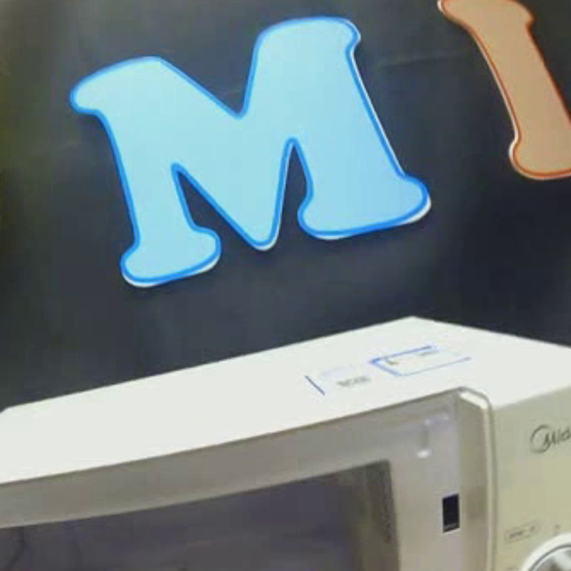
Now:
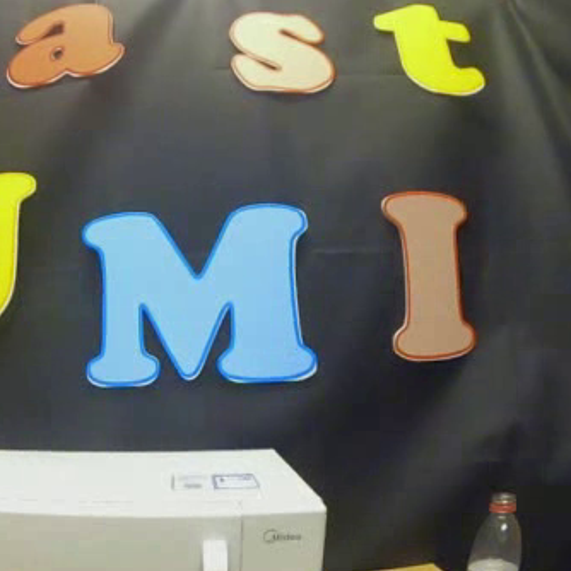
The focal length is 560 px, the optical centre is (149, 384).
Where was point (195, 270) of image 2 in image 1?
[234, 108]
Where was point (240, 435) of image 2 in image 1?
[348, 312]
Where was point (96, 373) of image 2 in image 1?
[136, 269]
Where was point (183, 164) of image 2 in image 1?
[177, 5]
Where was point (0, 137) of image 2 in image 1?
out of view
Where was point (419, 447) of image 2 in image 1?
out of view
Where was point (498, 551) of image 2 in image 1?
out of view
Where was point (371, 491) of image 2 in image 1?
hidden
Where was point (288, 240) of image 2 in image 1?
[342, 52]
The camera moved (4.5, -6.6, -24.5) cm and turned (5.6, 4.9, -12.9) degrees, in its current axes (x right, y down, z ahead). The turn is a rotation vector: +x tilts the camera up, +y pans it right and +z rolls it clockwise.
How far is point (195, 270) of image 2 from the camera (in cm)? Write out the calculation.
In image 1: (234, 108)
Lens distortion: too large to triangulate
Depth ≈ 82.4 cm
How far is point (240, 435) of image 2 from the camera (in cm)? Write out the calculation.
In image 1: (348, 312)
Lens distortion: too large to triangulate
Depth ≈ 82.3 cm
